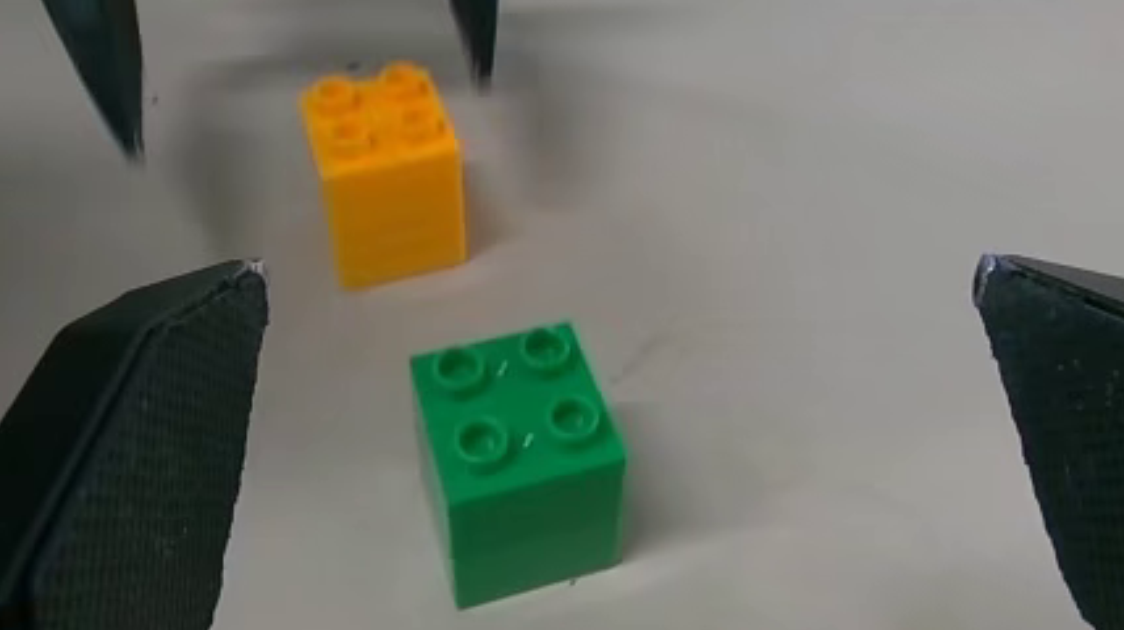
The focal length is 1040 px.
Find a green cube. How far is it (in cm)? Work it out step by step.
Position in the image: (516, 460)
Opposite edges: (499, 338), (554, 584)
Apparent span = √((554 - 499)² + (584 - 338)²) = 252 px
Actual span ≈ 4.4 cm
Depth = focal length × actual span / apparent span = 1040 × 4.4 / 252 = 18.2 cm
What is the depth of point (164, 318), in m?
0.08
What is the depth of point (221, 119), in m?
0.28
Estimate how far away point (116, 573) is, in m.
0.07
